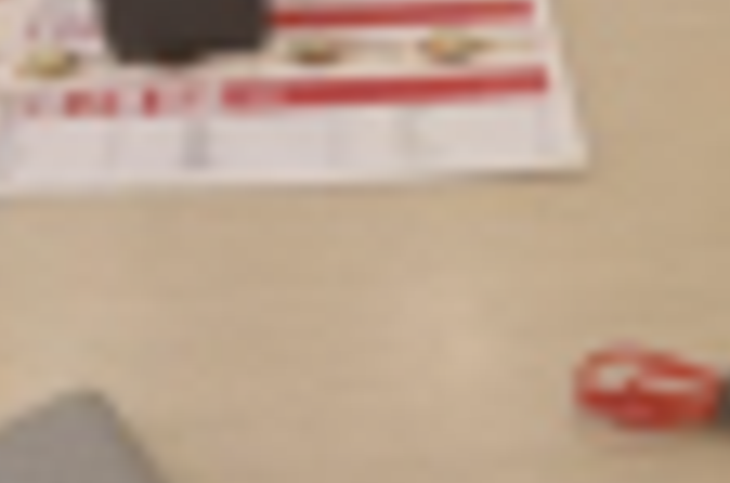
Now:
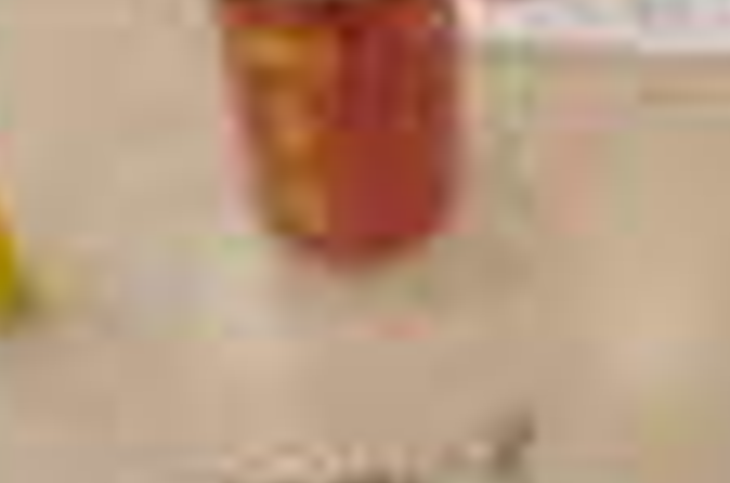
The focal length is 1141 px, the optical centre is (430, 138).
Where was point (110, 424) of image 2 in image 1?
out of view
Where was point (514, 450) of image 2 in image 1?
out of view
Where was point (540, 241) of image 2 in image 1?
out of view
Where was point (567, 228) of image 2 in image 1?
out of view
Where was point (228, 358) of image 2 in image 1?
out of view
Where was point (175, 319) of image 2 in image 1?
out of view
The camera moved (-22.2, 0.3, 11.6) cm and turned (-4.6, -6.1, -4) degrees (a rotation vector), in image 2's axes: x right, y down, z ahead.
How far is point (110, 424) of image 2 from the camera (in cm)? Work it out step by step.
Match in image 1: out of view, so can't triangulate
Depth by eye ≈ 29.2 cm
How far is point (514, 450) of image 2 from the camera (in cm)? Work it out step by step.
Match in image 1: out of view, so can't triangulate
Depth by eye ≈ 28.3 cm
